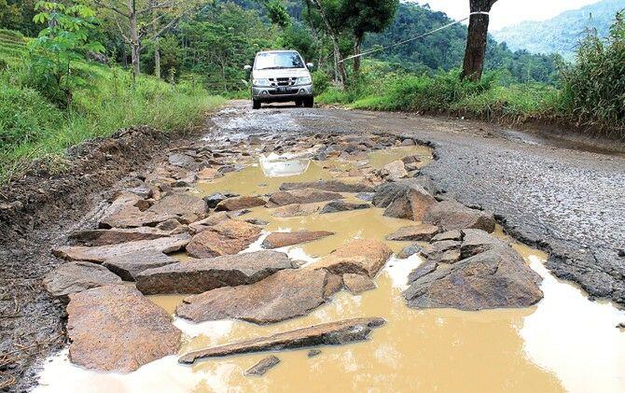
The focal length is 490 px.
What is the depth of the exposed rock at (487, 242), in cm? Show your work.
Endpoints: (461, 256), (511, 246)
Real span ≈ 25.6 cm
Span in pixels = √((511 − 461)² + (256 − 246)²) = 51 px
Depth = focal length × real span ÷ span in pixels = 490 × 25.6 ÷ 51 = 246.0 cm
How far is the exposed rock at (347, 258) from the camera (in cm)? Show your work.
Endpoints: (312, 264), (379, 270)
Real span ≈ 33.8 cm
Span in pixels = √((379 − 312)² + (270 − 264)²) = 67 px
Depth = focal length × real span ÷ span in pixels = 490 × 33.8 ÷ 67 = 247.2 cm
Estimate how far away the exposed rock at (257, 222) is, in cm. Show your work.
Endpoints: (245, 220), (269, 222)
Real span ≈ 15.8 cm
Span in pixels = √((269 − 245)² + (222 − 220)²) = 24 px
Depth = focal length × real span ÷ span in pixels = 490 × 15.8 ÷ 24 = 322.6 cm
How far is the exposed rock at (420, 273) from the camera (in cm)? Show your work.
Endpoints: (407, 280), (438, 264)
Real span ≈ 16.6 cm
Span in pixels = √((438 − 407)² + (280 − 264)²) = 35 px
Depth = focal length × real span ÷ span in pixels = 490 × 16.6 ÷ 35 = 232.4 cm
